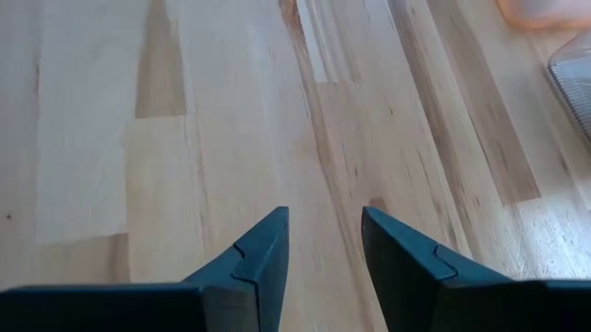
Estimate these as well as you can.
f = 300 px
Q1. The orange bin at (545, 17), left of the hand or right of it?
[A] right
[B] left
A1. A

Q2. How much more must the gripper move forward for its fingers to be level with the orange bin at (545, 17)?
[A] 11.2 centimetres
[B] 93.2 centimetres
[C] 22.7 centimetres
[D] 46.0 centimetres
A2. C

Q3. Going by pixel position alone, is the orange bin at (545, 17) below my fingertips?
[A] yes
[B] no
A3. B

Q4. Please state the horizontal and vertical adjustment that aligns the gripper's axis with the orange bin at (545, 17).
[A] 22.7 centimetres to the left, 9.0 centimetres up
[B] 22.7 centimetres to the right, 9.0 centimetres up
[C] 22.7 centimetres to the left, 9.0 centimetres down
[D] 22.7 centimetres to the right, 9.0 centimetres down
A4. B

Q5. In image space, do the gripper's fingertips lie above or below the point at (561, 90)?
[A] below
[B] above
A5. A

